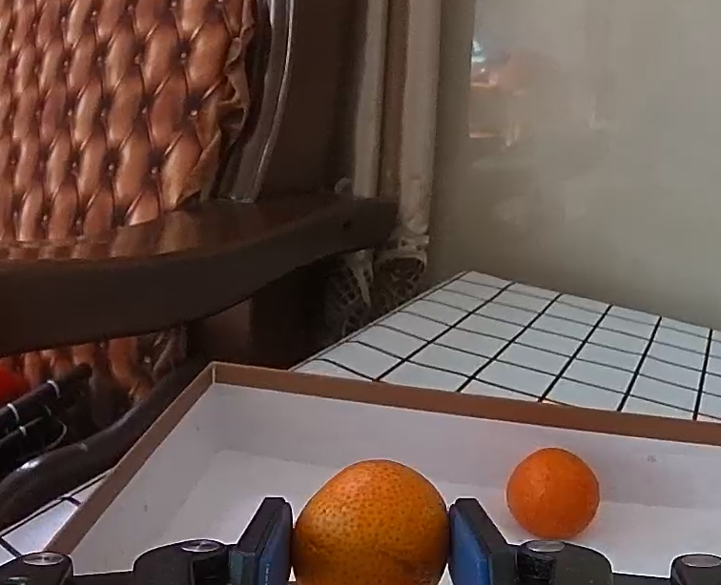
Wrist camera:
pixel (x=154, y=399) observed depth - 54.1 cm
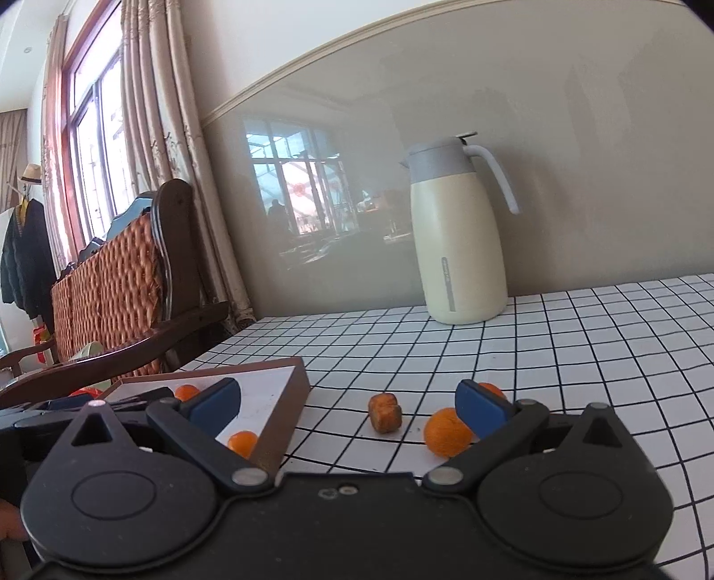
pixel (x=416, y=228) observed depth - 48.3 cm
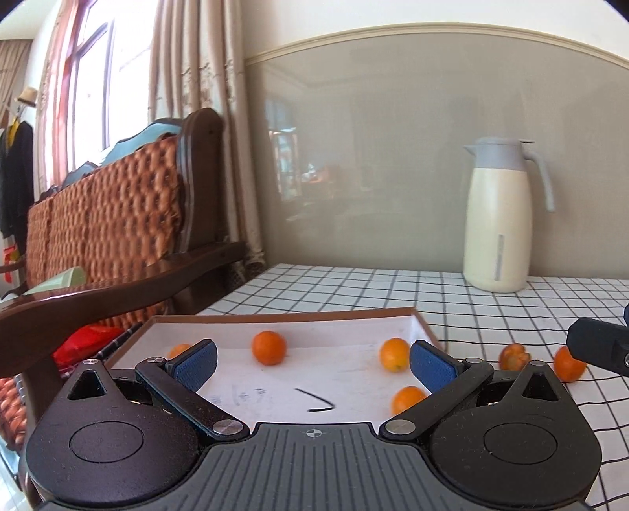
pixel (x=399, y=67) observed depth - 50.7 cm
